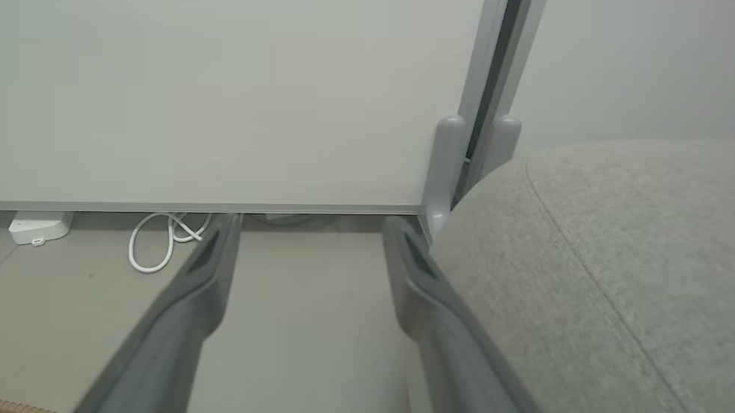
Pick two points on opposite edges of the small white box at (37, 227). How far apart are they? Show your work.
Real span ≈ 10.2 cm
Edge pixels: (9, 227), (68, 229)
Span in the image = √((68 - 9)² + (229 - 227)²) = 59 px
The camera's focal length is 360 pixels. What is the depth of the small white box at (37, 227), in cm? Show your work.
Depth = focal length × real span / span in the image = 360 × 10.2 / 59 = 62.2 cm
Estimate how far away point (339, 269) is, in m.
0.617
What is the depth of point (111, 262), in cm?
62.7
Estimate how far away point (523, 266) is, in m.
0.188
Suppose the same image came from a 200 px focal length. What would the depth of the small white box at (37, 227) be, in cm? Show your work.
Depth = focal length × real span / span in the image = 200 × 10.2 / 59 = 34.6 cm
